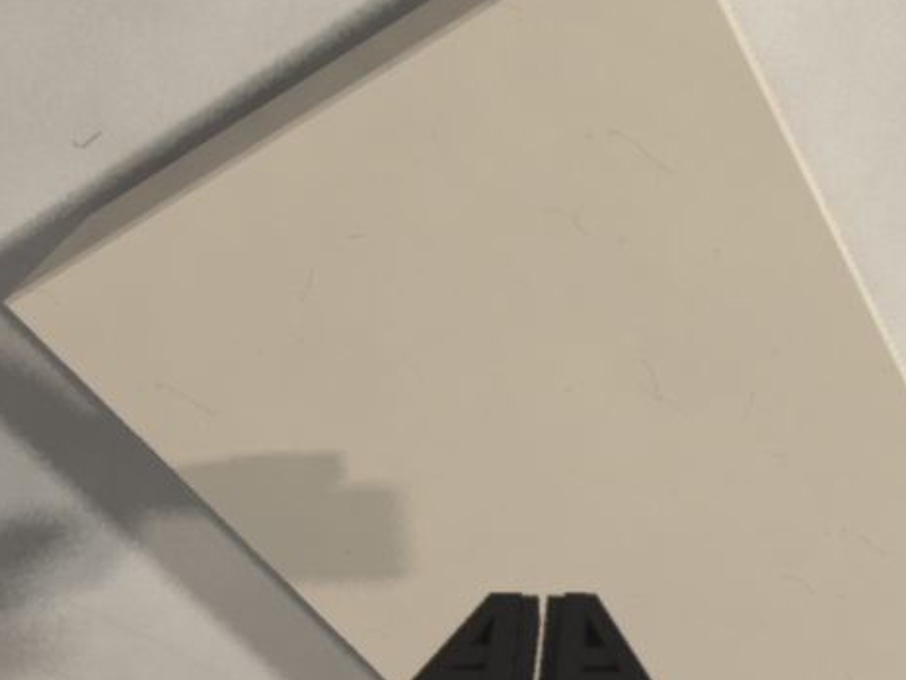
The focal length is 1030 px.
lateral correction for pixel x=41, y=599 ... Left.
gripper-frame up/down to the box located at x=562, y=369 ... Up 0.3 cm.
approach-axis distance from the gripper tips to the box located at x=562, y=369 ... 4.9 cm.
